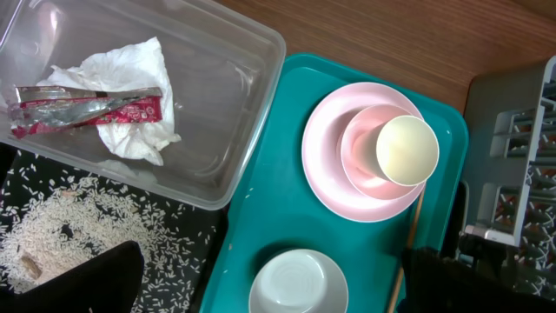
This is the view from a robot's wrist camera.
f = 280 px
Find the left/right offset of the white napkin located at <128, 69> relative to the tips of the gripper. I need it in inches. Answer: Best guess: 6.8 in to the left.
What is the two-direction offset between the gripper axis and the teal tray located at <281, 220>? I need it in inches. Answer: In the gripper's frame, pointing the fingers straight at the teal tray located at <281, 220> calls for a shift of 0.1 in to the right and 6.6 in down.
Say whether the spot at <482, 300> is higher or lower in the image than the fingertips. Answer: The spot at <482, 300> is lower in the image.
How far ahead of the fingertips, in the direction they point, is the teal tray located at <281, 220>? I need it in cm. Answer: It's 23.0 cm.
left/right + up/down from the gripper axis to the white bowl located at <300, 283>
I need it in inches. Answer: It's 1.1 in to the right and 9.6 in down.
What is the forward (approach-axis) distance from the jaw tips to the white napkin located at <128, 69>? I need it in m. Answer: Roughly 0.259 m.
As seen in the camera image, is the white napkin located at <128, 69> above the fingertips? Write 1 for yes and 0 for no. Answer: 1.
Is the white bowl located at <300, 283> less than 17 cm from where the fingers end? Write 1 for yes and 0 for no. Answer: 0
